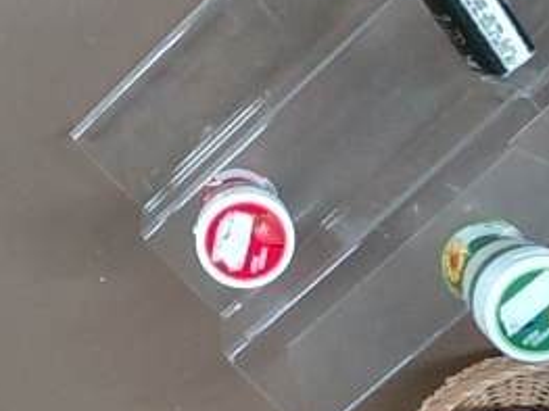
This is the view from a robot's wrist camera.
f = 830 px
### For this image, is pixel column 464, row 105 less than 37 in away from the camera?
yes

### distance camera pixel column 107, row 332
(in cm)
62.8 cm

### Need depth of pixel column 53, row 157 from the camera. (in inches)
23.4 in

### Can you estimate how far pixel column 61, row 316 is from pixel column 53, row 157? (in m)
0.122 m

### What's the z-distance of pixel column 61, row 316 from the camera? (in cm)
62.1 cm

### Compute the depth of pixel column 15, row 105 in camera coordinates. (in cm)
58.3 cm

